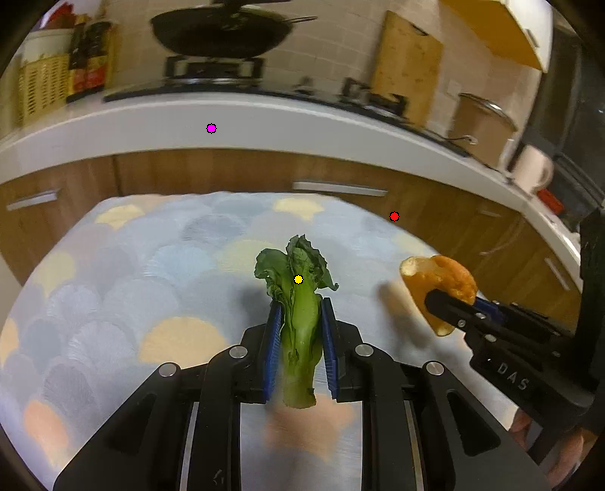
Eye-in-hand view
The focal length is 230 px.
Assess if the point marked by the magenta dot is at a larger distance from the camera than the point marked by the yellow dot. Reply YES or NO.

YES.

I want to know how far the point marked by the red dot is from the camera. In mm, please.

397 mm.

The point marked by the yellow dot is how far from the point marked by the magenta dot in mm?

186 mm.

